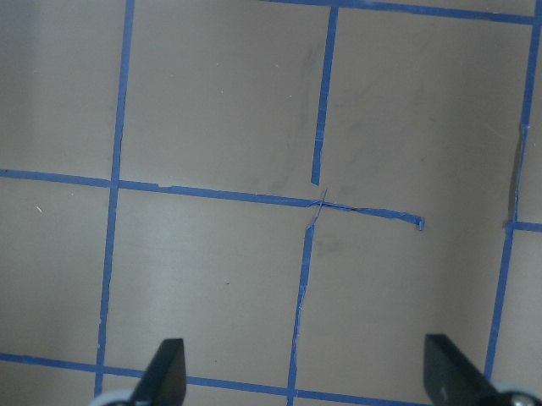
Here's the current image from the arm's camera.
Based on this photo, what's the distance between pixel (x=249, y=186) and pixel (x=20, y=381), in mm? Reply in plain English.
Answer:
Pixel (x=249, y=186) and pixel (x=20, y=381) are 392mm apart.
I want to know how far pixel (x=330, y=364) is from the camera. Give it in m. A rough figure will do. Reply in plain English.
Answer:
From where the picture was taken, pixel (x=330, y=364) is about 0.49m away.
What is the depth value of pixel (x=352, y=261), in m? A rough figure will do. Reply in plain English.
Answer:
The camera sees pixel (x=352, y=261) at a depth of 0.48m.
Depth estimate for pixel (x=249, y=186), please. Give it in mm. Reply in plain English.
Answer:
Relative to the camera, pixel (x=249, y=186) sits at a depth of 477mm.
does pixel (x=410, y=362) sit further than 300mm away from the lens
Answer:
yes
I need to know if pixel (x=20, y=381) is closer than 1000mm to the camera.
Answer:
yes
